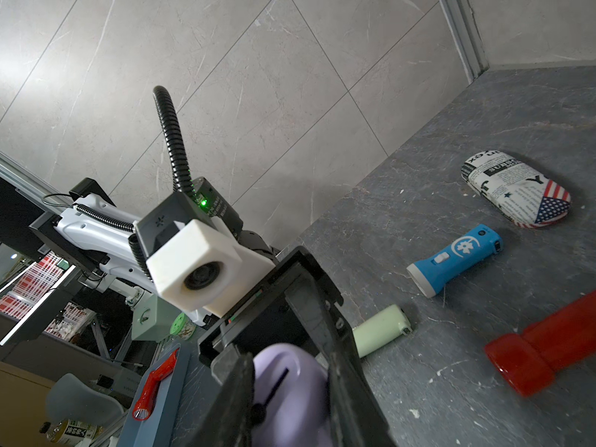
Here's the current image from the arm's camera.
[request] Check the length of the oval newsprint case. (in centimetres) Just the number.
[reply] 15.1
[request] Does the oval newsprint case surpass 5 cm in width? Return a boolean.
[reply] True
[request] Depth comparison between the blue flashlight @ 457,258 and the translucent red flashlight @ 568,336: which is farther?
[reply] blue flashlight
